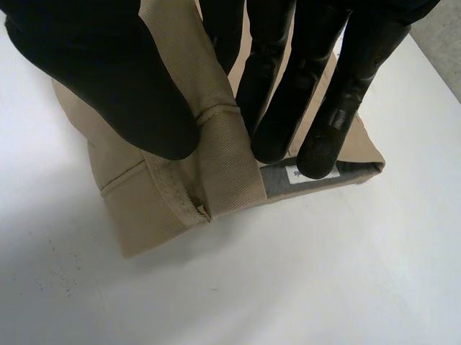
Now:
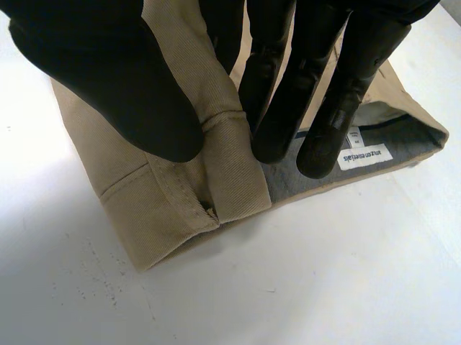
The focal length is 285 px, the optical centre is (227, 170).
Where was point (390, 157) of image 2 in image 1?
[338, 174]
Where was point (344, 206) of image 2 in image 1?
[291, 216]
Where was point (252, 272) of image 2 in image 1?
[199, 271]
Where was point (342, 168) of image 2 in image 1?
[291, 182]
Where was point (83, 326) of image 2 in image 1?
[39, 314]
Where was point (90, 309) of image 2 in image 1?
[46, 299]
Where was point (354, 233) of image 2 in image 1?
[297, 241]
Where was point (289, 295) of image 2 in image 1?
[231, 293]
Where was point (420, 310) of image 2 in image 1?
[349, 310]
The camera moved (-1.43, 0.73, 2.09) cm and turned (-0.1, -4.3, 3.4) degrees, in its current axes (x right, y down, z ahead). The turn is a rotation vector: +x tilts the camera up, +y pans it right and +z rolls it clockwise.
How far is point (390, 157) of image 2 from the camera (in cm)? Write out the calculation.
Same point in image 1: (338, 174)
Lens distortion: small
Corrected for the turn = (338, 174) rotated by (0.1, 4.3, -3.4) degrees = (363, 166)
Parallax in x = 363 - 390 = -27 px
Pixels from centre = 363 - 227 = 136 px
Depth = (focal length × move right - pixels from centre × move ahead) / parallax = (285 × (-1.43) - 136 × 2.09) / (-27) = (-407.55 - 284.24) / (-27) = -691.79 / (-27) = 25.6 cm
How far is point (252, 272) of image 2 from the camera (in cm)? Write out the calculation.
Same point in image 1: (199, 271)
Lens distortion: small
Corrected for the turn = (199, 271) rotated by (0.1, 4.3, -3.4) degrees = (226, 271)
Parallax in x = 226 - 252 = -26 px
Pixels from centre = 226 - 227 = -1 px
Depth = (focal length × move right - pixels from centre × move ahead) / parallax = (285 × (-1.43) - (-1) × 2.09) / (-26) = (-407.55 - (-2.09)) / (-26) = -405.46 / (-26) = 15.6 cm
